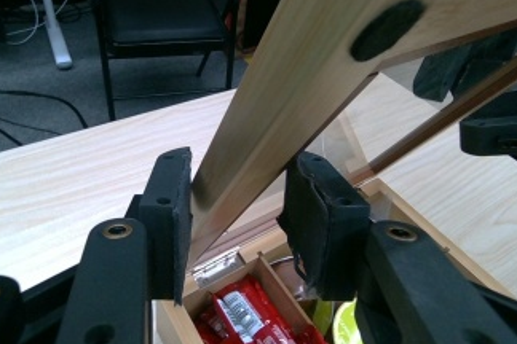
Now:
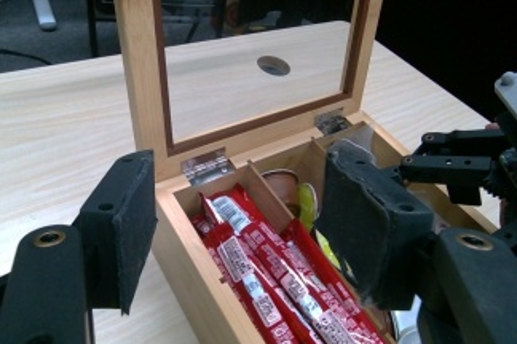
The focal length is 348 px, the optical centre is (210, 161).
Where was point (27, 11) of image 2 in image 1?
[45, 52]
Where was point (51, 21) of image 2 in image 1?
[67, 60]
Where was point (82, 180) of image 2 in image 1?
hidden
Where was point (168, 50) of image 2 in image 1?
hidden
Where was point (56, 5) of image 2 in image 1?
[72, 44]
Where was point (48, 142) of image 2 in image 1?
[59, 223]
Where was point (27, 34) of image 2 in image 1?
[45, 74]
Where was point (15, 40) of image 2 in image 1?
[33, 81]
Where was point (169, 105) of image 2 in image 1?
hidden
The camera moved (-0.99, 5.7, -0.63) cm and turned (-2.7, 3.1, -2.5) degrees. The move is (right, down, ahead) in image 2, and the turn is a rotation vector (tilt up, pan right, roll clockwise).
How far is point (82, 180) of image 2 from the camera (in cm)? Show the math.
Match in image 1: hidden, so can't triangulate
Estimated depth ≈ 31.7 cm
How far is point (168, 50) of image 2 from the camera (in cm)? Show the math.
Match in image 1: hidden, so can't triangulate
Estimated depth ≈ 21.2 cm
